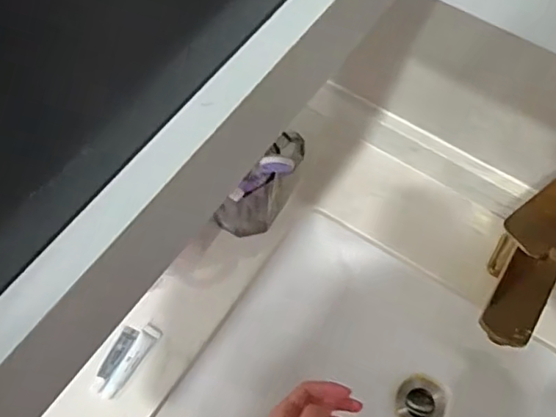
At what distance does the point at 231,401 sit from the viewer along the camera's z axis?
25.48 inches

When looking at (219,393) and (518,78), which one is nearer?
(518,78)

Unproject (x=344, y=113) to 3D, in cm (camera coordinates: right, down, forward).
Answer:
(7.3, -10.3, 62.1)

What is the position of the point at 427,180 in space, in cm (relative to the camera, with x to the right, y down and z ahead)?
(16.4, -3.1, 62.2)

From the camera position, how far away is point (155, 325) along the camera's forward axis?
1.905 ft

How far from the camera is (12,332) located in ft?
0.59

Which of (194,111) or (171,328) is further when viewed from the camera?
(171,328)

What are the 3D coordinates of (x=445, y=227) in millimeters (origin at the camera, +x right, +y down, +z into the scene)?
(184, 21, 622)

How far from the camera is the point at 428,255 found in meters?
0.63

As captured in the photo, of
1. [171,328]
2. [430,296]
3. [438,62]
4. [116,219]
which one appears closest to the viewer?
[116,219]

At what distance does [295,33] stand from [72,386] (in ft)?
1.44

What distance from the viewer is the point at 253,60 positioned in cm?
22.2

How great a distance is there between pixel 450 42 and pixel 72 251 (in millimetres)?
403

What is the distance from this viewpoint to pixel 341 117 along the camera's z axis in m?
0.62

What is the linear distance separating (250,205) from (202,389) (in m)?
0.20

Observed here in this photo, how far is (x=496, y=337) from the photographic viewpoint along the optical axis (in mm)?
460

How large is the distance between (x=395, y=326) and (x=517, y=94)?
337 millimetres

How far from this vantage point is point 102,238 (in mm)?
192

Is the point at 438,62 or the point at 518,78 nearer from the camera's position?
the point at 518,78

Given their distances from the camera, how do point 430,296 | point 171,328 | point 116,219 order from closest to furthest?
point 116,219
point 171,328
point 430,296

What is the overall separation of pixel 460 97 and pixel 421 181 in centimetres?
11.0

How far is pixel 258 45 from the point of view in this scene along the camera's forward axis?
0.736 feet

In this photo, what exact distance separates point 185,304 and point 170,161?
0.41 m
